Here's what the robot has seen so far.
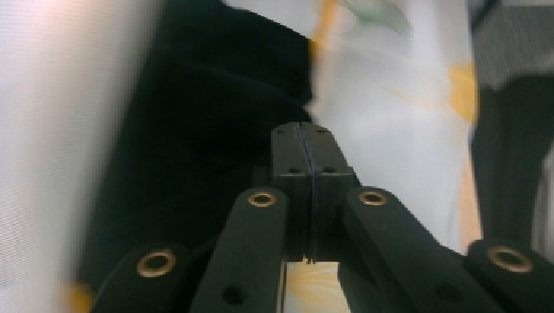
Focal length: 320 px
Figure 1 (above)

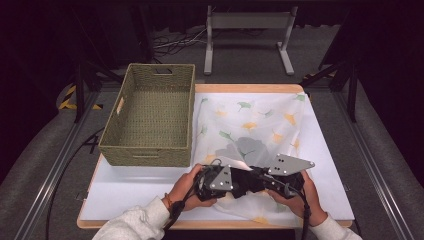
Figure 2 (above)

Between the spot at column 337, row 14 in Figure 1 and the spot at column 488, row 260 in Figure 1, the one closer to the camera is the spot at column 488, row 260 in Figure 1.
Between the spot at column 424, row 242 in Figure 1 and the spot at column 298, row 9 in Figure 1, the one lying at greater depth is the spot at column 298, row 9 in Figure 1.
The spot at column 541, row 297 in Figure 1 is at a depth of 50 millimeters.
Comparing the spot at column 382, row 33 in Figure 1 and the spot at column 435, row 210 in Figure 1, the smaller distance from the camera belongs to the spot at column 435, row 210 in Figure 1.
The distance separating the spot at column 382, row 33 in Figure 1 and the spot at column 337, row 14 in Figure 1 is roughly 35 millimeters.
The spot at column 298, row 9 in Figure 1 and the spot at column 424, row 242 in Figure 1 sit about 198 millimeters from each other.
